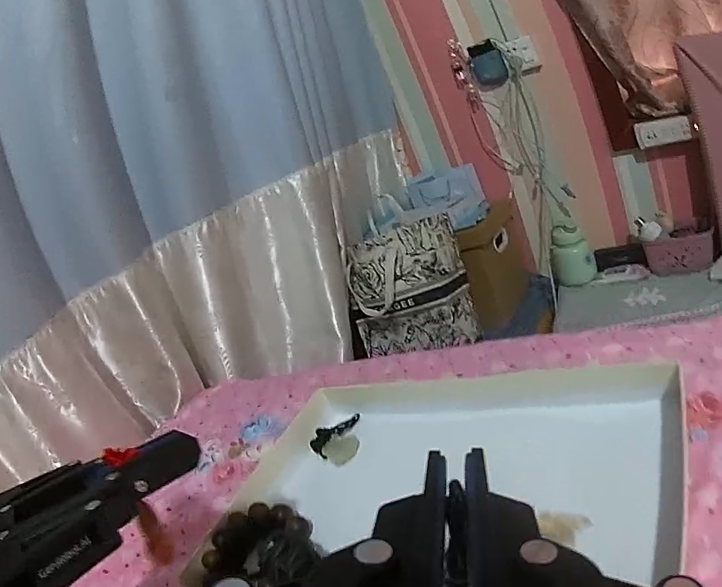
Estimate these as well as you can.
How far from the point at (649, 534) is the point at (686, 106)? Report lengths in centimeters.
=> approximately 105.3 cm
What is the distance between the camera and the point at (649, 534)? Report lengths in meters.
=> approximately 0.184 m
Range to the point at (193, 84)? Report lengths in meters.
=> approximately 0.686 m
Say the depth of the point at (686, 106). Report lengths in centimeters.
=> approximately 82.7 cm
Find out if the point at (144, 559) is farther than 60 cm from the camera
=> no
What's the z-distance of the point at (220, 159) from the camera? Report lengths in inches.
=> approximately 29.3 in
